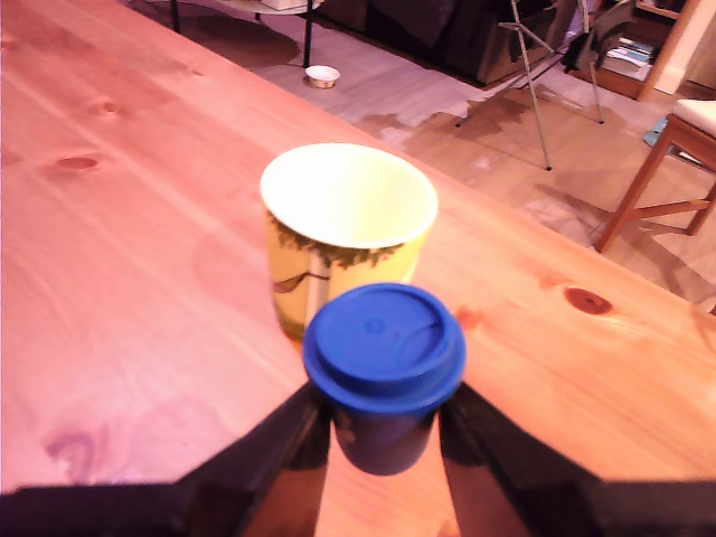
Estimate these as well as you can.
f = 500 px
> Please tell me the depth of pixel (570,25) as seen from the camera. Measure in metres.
The depth is 2.430 m.
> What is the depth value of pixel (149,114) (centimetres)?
Somewhere near 41.0 cm.
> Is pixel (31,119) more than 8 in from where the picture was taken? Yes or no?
yes
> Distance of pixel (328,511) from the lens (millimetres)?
Roughly 206 mm.
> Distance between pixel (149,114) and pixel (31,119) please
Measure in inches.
It comes to 3.3 in.
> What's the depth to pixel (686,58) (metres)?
Looks like 2.399 m.
